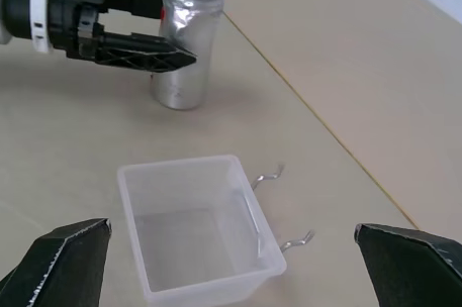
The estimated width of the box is 8.0cm.
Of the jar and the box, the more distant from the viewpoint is the jar.
